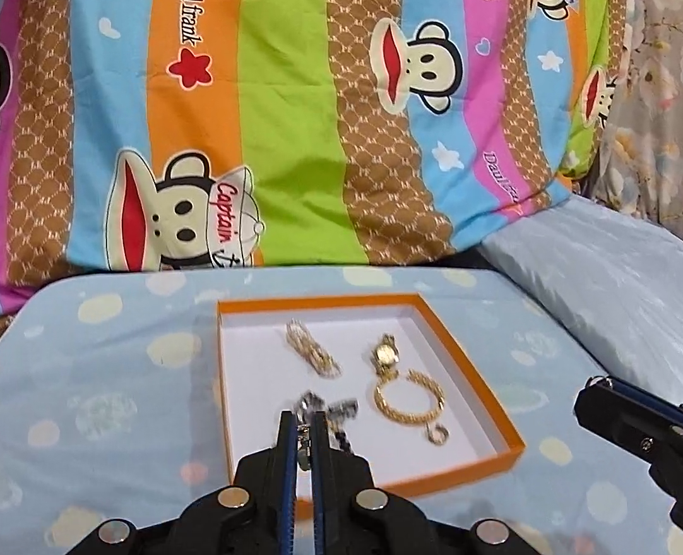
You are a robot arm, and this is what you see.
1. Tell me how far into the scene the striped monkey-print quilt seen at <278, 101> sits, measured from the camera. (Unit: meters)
0.524
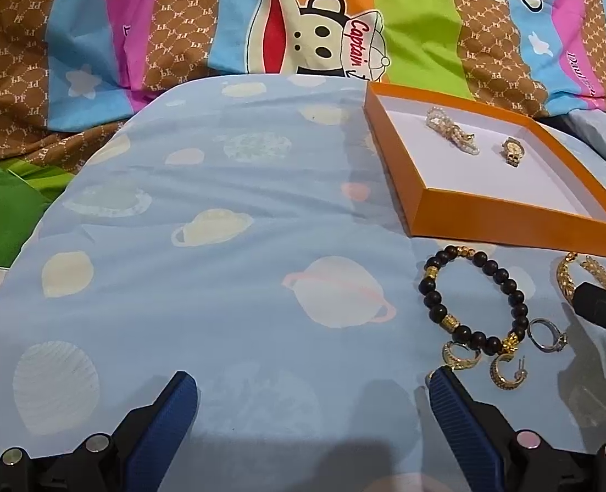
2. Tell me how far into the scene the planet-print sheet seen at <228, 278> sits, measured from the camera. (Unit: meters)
0.158
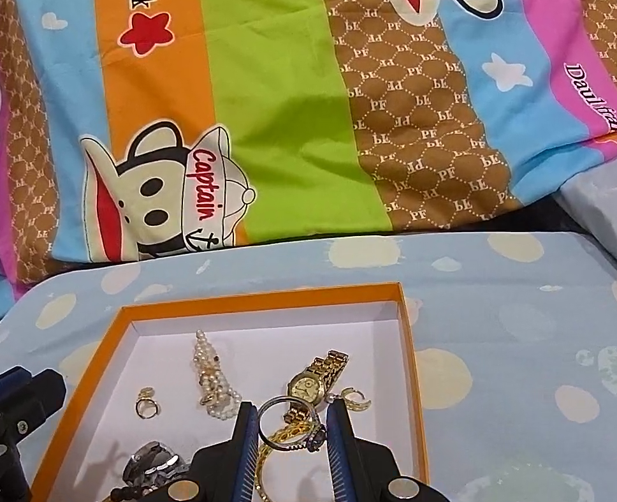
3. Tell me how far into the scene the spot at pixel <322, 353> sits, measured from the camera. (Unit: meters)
0.246
